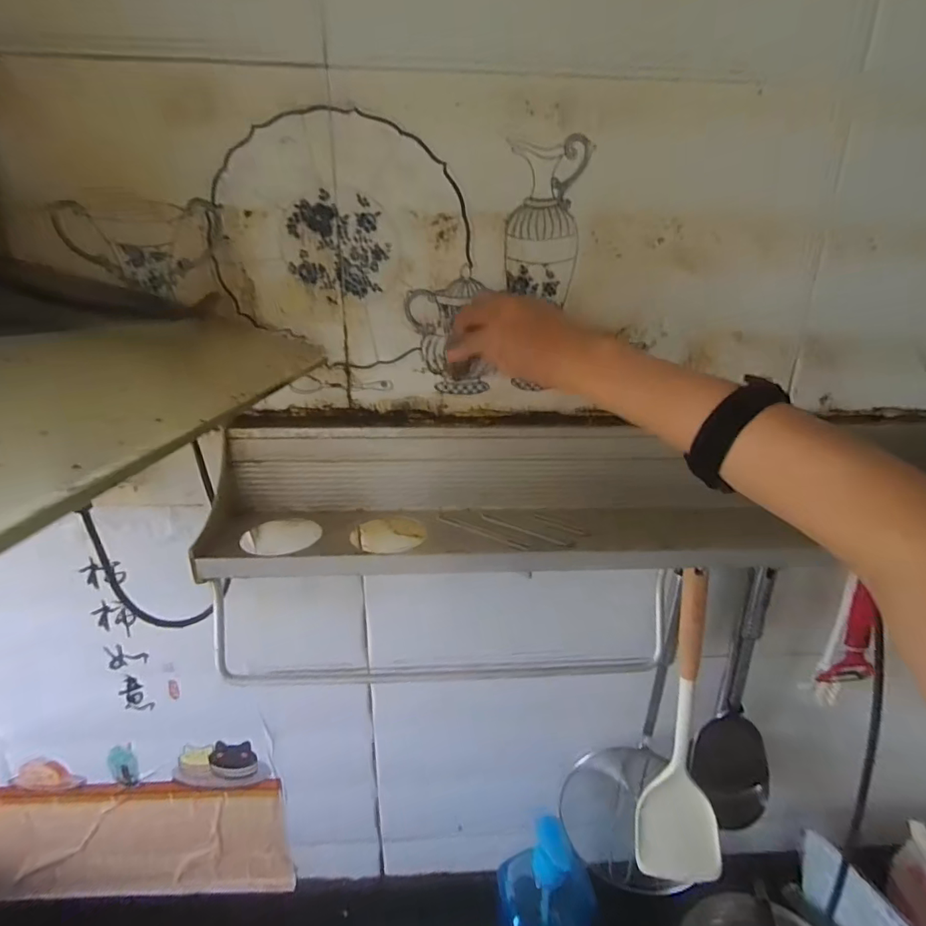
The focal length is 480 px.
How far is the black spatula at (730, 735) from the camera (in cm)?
58.0
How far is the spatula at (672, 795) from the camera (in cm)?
53.4
